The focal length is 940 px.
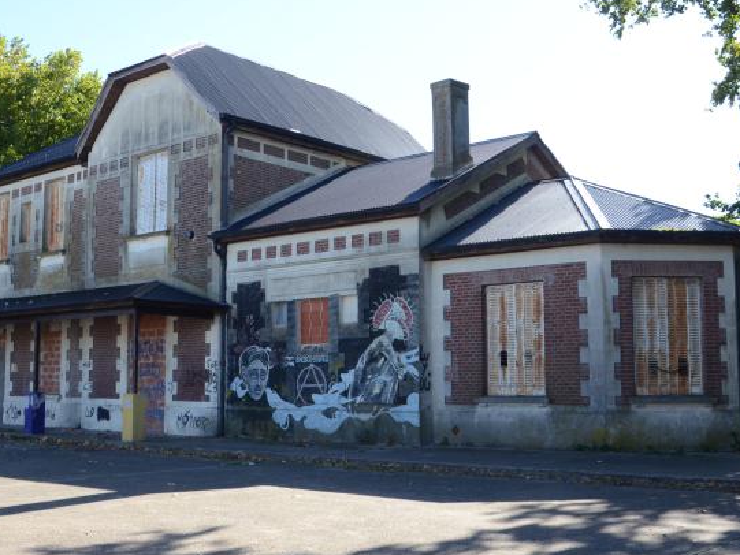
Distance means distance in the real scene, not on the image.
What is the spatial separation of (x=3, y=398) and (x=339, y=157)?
11.4m

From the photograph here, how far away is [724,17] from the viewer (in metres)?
20.4

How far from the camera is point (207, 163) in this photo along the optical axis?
842 inches

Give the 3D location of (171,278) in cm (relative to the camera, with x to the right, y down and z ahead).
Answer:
(-462, 2, 2185)

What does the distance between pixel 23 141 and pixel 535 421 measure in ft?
92.4

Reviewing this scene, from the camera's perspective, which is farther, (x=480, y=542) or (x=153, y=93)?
(x=153, y=93)

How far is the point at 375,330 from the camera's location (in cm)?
1802

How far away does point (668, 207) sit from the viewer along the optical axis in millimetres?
18340

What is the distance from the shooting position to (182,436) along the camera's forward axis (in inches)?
808

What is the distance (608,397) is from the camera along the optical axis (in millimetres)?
15830

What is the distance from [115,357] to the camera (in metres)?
22.4

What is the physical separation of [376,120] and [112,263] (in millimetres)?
9435

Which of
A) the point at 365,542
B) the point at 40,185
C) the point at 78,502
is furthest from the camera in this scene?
the point at 40,185

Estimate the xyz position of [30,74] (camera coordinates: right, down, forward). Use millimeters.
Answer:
(-14061, -8421, 38680)

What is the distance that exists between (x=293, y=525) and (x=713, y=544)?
3641 millimetres

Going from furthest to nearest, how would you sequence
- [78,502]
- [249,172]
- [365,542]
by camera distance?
1. [249,172]
2. [78,502]
3. [365,542]

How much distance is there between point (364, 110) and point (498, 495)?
19.4m

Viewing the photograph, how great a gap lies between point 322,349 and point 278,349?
1.13 metres

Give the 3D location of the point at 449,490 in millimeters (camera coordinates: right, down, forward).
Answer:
(973, 2616, 11659)

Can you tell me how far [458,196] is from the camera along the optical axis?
18809 mm

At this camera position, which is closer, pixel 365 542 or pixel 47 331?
pixel 365 542

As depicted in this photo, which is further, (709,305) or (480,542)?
(709,305)

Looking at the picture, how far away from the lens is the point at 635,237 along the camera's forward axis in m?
16.1
